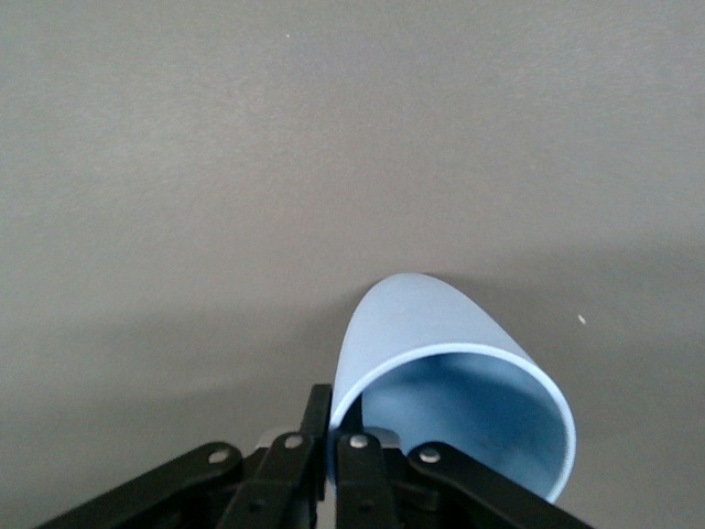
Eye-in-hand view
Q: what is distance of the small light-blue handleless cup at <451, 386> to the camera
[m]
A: 0.208 m.
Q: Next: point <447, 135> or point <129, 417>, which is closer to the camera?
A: Point <447, 135>.
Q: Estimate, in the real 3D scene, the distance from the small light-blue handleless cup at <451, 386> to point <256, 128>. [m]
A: 0.167 m.
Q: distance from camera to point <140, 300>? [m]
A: 0.250 m.
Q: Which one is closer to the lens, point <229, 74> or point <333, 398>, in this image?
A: Point <333, 398>.
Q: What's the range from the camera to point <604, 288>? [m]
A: 0.226 m.
